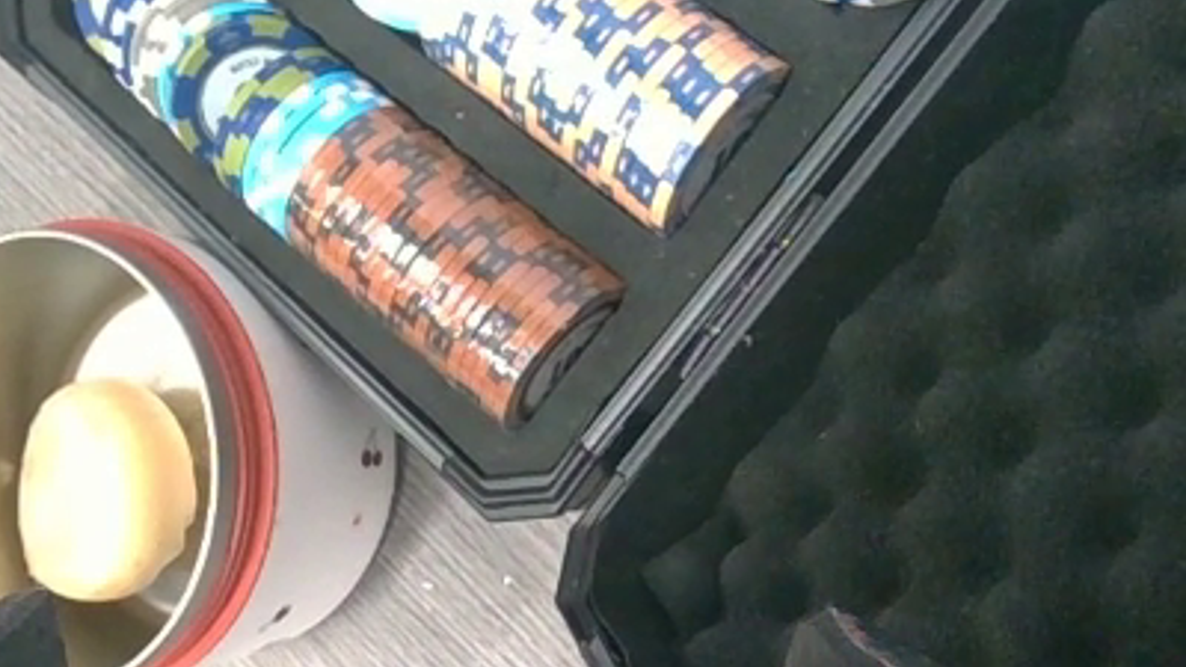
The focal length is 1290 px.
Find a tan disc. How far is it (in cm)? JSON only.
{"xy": [108, 496], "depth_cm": 32.4}
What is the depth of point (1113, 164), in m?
0.209
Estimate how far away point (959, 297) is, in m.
0.222
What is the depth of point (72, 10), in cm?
32.8
